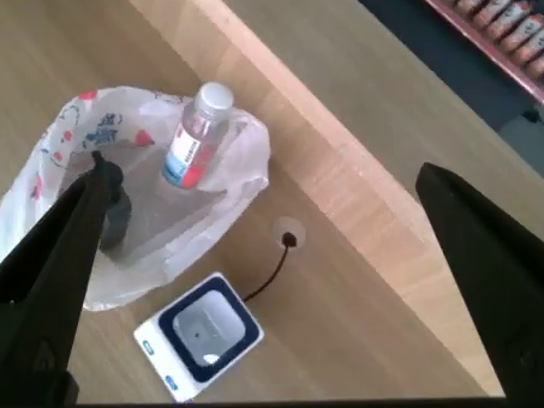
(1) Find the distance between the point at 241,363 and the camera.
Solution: Looks like 48.4 centimetres.
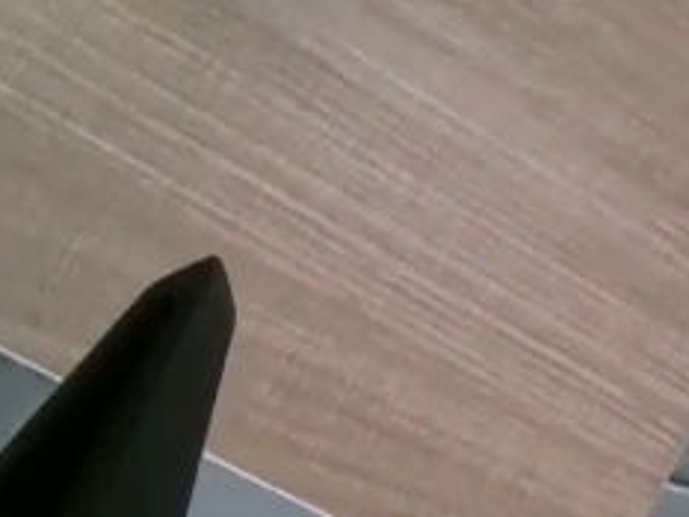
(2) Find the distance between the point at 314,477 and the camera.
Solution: Looks like 29.4 centimetres.
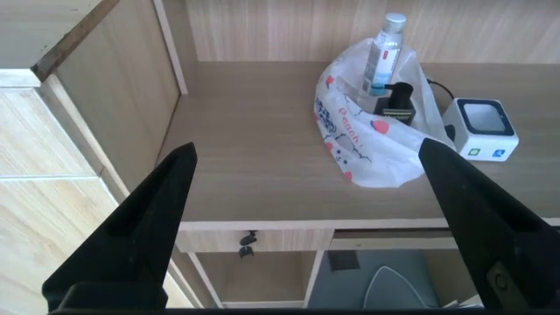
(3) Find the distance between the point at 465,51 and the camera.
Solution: Looks like 69.6 centimetres.
